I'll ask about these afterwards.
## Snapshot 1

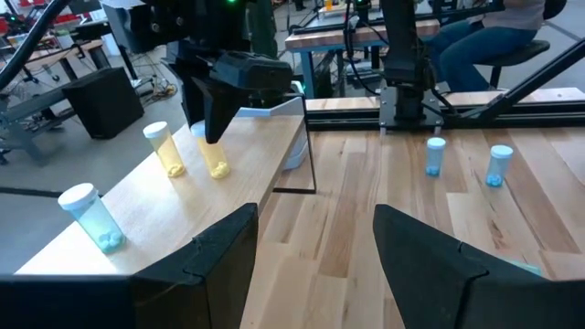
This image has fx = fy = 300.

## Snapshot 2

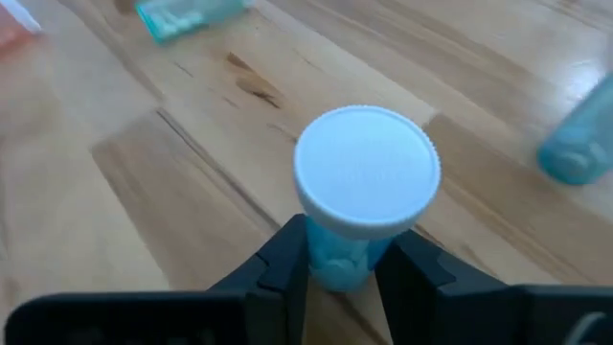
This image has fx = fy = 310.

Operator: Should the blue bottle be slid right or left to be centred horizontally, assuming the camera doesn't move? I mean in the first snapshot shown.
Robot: Right
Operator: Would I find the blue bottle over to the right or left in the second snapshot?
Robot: Right
